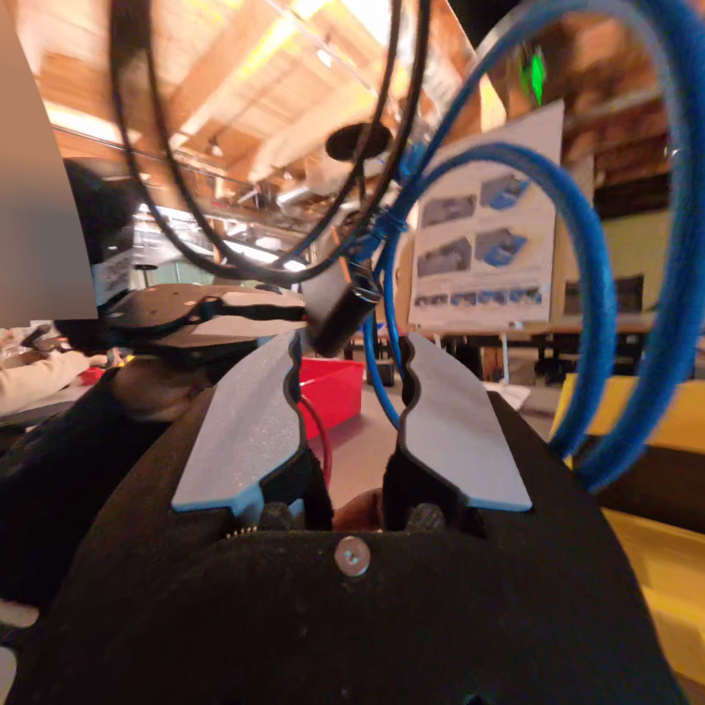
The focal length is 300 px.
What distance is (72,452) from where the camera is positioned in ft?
0.65

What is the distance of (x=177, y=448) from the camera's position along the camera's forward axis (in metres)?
0.07

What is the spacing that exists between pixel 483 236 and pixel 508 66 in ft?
9.26

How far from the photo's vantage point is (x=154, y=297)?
0.21 metres

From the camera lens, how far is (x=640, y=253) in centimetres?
447.4

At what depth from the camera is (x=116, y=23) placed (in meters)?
1.54

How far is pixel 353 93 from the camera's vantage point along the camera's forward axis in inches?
128.43

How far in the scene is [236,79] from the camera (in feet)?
8.85

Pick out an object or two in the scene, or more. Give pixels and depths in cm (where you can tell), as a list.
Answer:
- switch [339,313]: 17.0 cm
- blue cord [375,374]
- red bin [332,385]: 51.0 cm

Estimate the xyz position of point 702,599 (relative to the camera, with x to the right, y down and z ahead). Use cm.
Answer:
(23.4, 16.5, 19.8)

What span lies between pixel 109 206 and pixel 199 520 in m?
0.18

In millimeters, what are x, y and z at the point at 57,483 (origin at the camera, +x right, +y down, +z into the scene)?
(-196, 87, 196)

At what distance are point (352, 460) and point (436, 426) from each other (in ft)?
1.20

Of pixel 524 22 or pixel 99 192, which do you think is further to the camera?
pixel 99 192

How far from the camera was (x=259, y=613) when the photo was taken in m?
0.04

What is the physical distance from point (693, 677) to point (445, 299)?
57.5cm

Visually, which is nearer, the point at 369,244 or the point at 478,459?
the point at 478,459

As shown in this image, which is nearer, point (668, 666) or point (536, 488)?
point (668, 666)
